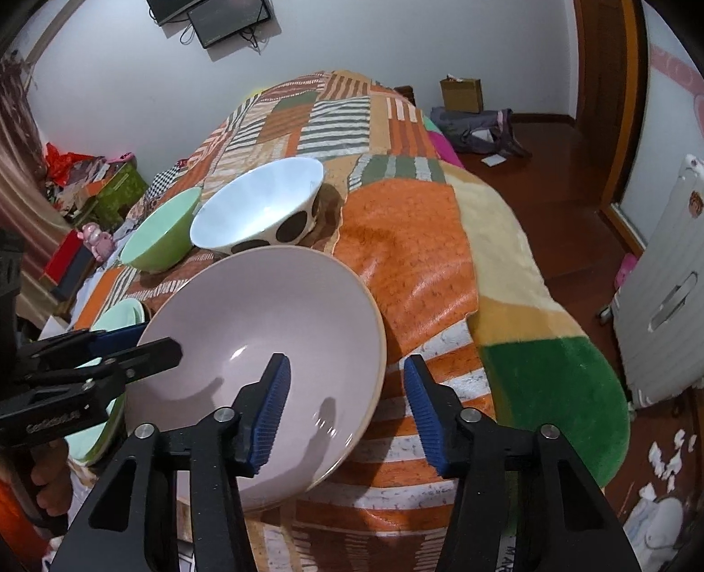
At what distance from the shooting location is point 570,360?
0.116m

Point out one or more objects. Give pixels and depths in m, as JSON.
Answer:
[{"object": "patterned orange cloth", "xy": [412, 248], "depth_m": 0.164}, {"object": "large pale pink bowl", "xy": [272, 338], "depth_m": 0.175}]

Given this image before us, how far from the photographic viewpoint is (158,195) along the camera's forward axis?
3.031 ft

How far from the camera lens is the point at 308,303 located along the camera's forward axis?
6.47 inches

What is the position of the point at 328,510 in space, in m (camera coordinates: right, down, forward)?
(-0.010, 0.105, 0.099)

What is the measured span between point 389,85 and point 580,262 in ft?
4.345

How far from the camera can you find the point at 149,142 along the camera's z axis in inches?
50.62

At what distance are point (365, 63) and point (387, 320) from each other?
1.607m

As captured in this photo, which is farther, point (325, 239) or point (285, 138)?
point (285, 138)

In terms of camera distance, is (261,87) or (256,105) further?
(261,87)

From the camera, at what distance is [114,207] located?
1162mm

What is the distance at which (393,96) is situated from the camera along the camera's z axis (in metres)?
0.518

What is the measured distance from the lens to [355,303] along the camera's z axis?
0.139 metres

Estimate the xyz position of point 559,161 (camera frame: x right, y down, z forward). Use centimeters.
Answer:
(116.4, -70.3, 112.5)

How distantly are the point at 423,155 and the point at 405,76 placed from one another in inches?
54.15

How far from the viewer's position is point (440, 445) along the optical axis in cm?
6.5

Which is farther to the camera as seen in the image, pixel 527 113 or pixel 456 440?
pixel 527 113

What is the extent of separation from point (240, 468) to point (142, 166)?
84.39 inches
